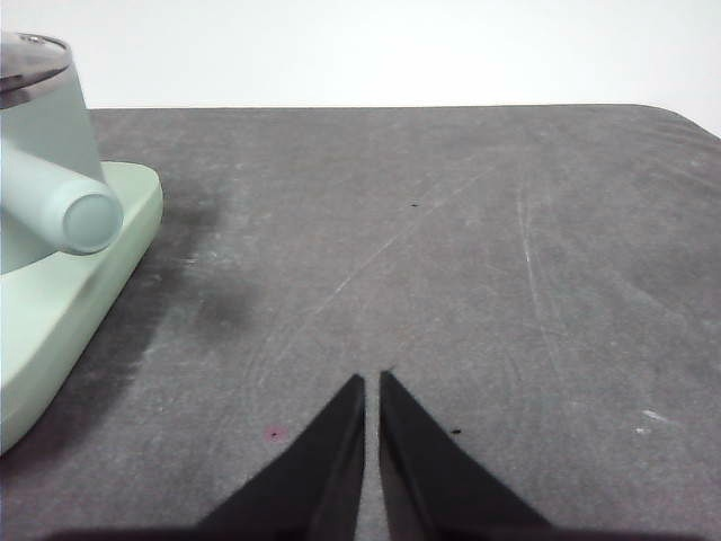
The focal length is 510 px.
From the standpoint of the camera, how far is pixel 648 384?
27.7 centimetres

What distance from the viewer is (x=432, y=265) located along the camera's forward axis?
1.215 feet

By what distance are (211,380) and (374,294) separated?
11.8cm

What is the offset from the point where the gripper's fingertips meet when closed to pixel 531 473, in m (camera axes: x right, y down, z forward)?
(0.072, 0.064, 0.109)

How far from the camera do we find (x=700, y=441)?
24.7 cm

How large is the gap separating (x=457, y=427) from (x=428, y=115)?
1.610 ft

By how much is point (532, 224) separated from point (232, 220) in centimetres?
24.8

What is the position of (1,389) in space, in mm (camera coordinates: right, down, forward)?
(-146, 48, 202)

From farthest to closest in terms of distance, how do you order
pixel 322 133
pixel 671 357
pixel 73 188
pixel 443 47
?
pixel 443 47
pixel 322 133
pixel 671 357
pixel 73 188

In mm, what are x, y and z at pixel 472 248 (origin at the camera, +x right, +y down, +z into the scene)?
(79, -16, 390)

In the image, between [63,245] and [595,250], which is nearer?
[63,245]

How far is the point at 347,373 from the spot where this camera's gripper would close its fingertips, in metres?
0.162

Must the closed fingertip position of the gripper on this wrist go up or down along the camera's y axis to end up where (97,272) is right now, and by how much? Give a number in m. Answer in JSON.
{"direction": "up", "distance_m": 0.028}

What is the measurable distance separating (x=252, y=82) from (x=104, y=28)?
0.602 ft

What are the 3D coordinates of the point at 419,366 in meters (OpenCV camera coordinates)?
(0.028, 0.055, 0.287)

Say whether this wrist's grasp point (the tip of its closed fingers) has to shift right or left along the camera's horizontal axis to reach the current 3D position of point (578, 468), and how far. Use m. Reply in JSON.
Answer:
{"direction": "right", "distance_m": 0.095}

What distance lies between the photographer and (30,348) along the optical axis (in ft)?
0.718

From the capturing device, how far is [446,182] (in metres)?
0.490

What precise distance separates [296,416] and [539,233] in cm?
25.2

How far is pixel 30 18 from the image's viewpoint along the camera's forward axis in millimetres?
611

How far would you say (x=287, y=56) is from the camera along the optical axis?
2.113 feet

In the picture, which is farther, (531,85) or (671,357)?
(531,85)

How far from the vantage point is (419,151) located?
1.818 feet

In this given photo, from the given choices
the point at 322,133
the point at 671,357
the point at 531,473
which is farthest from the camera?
the point at 322,133

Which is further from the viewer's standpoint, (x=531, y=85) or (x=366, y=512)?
(x=531, y=85)

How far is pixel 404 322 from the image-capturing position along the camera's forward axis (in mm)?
317

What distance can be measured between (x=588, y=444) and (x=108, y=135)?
577 millimetres
